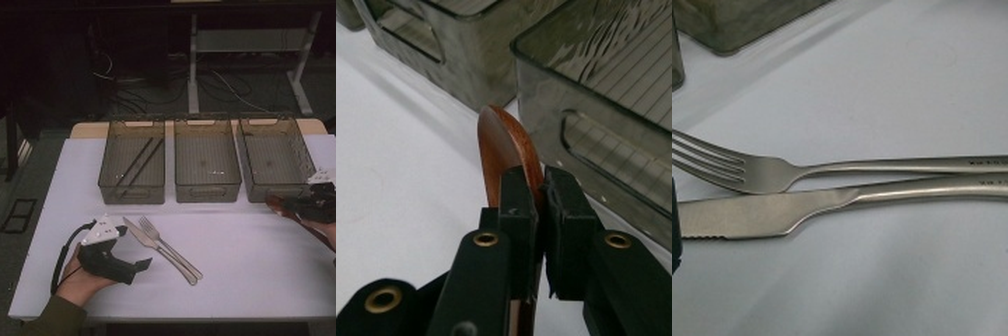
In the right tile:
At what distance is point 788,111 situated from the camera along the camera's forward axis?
201 millimetres

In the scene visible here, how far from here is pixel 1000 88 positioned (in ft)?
0.828

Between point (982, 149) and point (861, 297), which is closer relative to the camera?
point (861, 297)

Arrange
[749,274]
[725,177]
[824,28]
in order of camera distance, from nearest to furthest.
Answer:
1. [749,274]
2. [725,177]
3. [824,28]

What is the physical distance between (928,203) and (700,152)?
11.5 cm

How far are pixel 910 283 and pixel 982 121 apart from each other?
128mm

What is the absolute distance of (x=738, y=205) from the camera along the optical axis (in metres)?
0.152

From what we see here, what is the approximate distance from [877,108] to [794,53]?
7.4cm

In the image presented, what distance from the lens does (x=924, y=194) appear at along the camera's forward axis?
175mm

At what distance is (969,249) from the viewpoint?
16.3 centimetres

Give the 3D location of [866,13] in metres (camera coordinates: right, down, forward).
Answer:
(0.022, -0.133, 0.293)

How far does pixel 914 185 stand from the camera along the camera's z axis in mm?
177

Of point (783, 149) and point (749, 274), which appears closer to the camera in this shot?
point (749, 274)

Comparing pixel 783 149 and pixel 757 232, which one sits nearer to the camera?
pixel 757 232

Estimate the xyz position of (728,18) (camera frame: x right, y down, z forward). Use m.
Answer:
(-0.069, -0.093, 0.205)

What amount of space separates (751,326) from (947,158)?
0.133 m

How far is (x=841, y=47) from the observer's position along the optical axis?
0.252m

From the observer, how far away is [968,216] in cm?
17.5

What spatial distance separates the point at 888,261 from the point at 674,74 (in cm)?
15.6

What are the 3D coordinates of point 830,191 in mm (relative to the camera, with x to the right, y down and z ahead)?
(-5, 11, 166)

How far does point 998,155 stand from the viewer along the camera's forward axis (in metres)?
0.208

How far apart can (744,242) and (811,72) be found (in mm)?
130

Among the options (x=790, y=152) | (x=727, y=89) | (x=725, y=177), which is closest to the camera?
(x=725, y=177)
